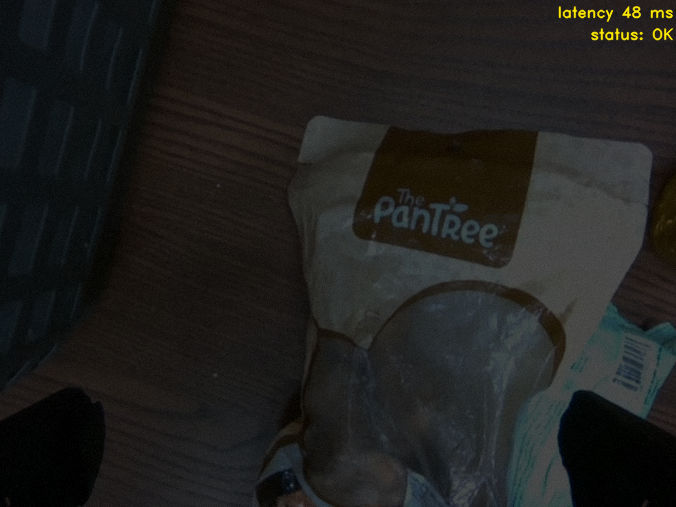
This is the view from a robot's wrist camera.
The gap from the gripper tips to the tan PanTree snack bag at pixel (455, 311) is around 11.6 cm.
